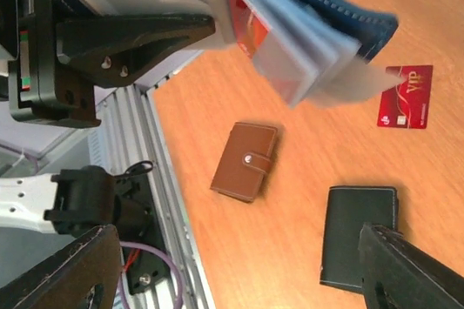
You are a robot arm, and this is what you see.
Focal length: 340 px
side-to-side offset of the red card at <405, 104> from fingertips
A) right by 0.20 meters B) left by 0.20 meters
A) right by 0.20 meters
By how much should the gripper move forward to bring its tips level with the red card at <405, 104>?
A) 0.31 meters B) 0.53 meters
A) 0.31 meters
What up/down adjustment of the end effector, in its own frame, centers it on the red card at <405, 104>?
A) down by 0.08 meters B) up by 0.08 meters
A) down by 0.08 meters
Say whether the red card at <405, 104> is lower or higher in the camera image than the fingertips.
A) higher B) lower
A) higher
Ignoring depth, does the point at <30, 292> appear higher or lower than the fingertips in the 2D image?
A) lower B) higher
A) lower
